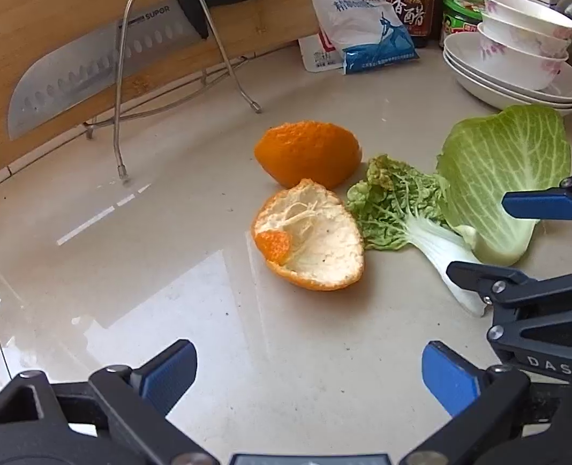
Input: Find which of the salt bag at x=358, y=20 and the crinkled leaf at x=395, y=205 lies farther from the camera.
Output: The salt bag
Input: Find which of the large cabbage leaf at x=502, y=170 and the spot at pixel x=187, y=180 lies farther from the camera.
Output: The spot at pixel x=187, y=180
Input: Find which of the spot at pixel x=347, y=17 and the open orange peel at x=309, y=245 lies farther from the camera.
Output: The spot at pixel x=347, y=17
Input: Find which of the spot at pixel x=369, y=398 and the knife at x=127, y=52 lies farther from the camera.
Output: The knife at x=127, y=52
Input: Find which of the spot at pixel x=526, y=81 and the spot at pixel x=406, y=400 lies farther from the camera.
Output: The spot at pixel x=526, y=81
